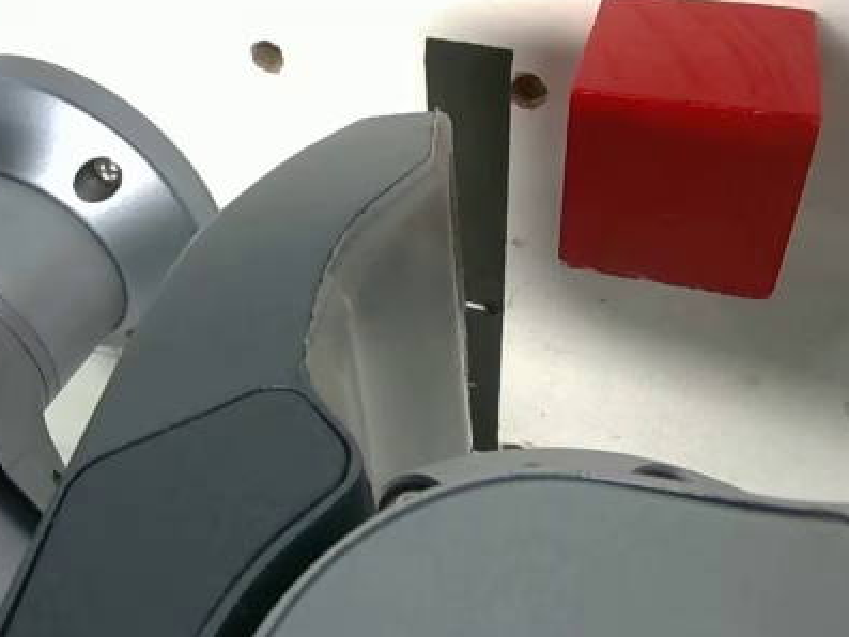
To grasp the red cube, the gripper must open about 0.040 m.
